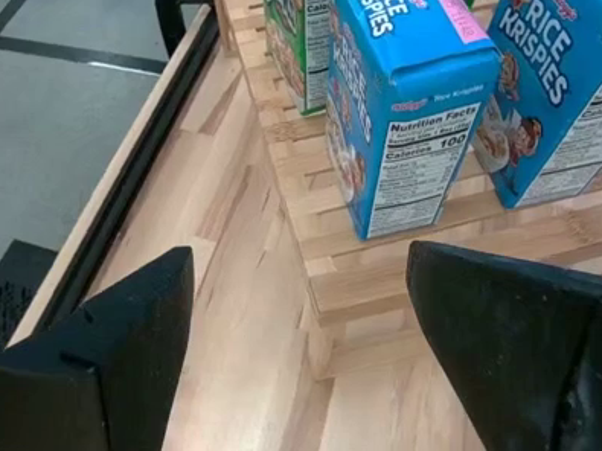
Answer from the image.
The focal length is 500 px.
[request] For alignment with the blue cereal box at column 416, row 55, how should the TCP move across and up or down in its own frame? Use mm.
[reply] right 43 millimetres / up 39 millimetres
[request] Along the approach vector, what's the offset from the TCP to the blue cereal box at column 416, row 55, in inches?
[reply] 2.7 inches
